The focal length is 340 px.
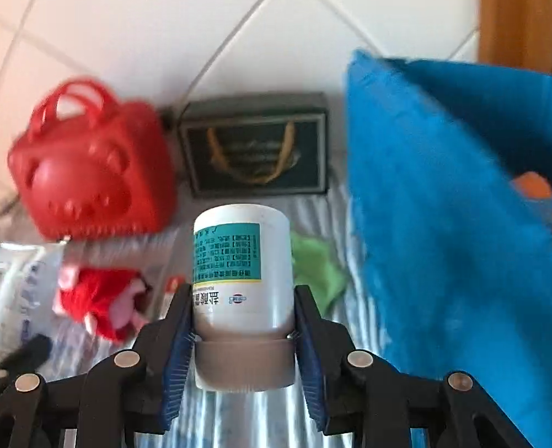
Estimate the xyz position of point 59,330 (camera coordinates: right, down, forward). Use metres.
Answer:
(-0.330, 0.173, 0.432)

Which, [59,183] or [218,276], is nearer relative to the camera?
[218,276]

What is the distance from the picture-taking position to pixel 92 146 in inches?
18.00

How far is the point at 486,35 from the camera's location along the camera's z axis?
1.854 ft

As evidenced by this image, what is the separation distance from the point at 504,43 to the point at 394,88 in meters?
0.576

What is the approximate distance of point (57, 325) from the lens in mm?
441

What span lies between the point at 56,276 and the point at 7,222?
70.6 centimetres

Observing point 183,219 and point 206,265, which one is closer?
point 206,265

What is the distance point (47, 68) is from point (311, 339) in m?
0.782

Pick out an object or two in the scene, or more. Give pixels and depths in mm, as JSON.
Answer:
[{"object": "packet", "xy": [15, 298], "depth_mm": 161}, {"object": "teal label", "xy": [241, 264], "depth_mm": 101}]

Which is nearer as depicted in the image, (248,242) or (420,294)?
(248,242)

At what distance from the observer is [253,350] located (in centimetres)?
9.6

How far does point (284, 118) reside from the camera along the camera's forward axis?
1.864 feet

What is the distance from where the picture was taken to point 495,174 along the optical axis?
0.147m

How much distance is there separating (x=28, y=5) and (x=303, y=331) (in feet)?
2.637

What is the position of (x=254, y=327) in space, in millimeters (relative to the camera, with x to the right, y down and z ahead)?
(-6, 30, 97)

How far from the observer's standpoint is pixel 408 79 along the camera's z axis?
411mm

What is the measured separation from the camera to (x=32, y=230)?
2.081 ft
